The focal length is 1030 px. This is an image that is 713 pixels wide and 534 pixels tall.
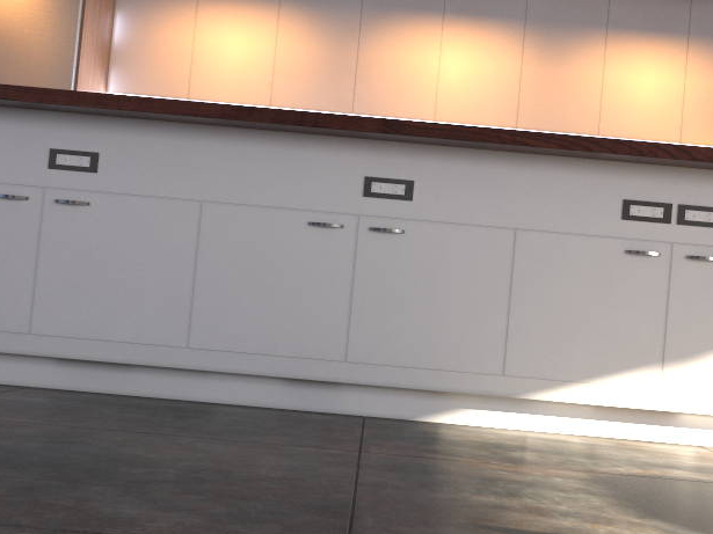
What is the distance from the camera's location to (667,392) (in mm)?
3320

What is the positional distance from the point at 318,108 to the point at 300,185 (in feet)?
9.14

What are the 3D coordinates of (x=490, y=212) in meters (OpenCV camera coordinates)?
(0.44, -0.18, 3.36)

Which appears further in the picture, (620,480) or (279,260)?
(279,260)

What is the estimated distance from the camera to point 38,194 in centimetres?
340

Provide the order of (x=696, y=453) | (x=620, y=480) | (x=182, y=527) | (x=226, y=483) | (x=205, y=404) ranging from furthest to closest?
(x=205, y=404) > (x=696, y=453) > (x=620, y=480) > (x=226, y=483) > (x=182, y=527)

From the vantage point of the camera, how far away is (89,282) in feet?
11.1

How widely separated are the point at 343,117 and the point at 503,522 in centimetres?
188

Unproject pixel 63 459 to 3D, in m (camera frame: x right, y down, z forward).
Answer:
(-0.54, 0.36, 1.92)

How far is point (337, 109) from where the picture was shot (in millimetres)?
6085

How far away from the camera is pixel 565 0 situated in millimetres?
6096

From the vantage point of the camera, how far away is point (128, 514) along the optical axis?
1.45m

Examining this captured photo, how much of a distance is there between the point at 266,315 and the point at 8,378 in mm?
882

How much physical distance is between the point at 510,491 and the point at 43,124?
2.15 m

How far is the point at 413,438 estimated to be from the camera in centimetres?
282

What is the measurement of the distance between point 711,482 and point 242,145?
1813 millimetres

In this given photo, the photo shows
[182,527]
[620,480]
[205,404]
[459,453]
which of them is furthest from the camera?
[205,404]

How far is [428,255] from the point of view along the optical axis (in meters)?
3.36

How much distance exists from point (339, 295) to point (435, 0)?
3.26 meters

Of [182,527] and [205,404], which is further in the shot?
[205,404]

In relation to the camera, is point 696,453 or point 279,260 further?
point 279,260

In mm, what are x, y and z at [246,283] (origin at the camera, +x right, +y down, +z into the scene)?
(-359, 54, 3365)

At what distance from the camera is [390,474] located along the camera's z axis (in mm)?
2079
